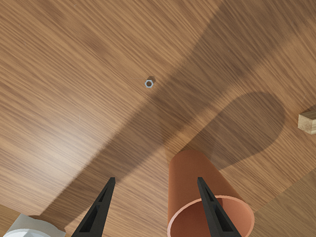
**Question:** Range to point (301, 191) (inches)? Leave out the unit.
**Answer:** 50.3

**Question:** Range to the cup near (189, 194) (inches)? Leave out the unit.
**Answer:** 6.6

**Question:** Range to point (221, 17) (inches)? Leave out the unit.
**Answer:** 7.6

**Question:** Range to the nut near (147, 86) (inches)? Leave out the unit.
**Answer:** 8.4

